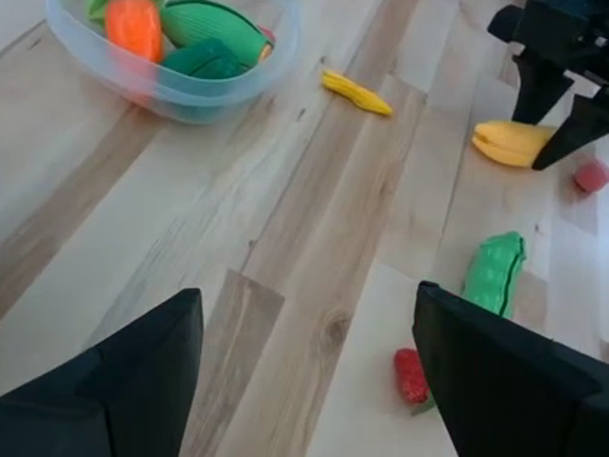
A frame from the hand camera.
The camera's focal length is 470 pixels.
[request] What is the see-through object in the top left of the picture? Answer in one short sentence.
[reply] It is a clear plastic bowl or tub.
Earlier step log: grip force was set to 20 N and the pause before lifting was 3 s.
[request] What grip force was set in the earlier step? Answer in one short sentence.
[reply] The grip force was set to 20 N.
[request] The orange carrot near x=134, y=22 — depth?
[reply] 30.9cm or so.
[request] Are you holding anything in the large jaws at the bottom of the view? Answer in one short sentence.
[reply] No, the large jaws are open and don't appear to be holding anything.
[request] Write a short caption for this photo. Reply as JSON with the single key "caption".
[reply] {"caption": "Colourful toy food scattered on a wood-patterned surface"}
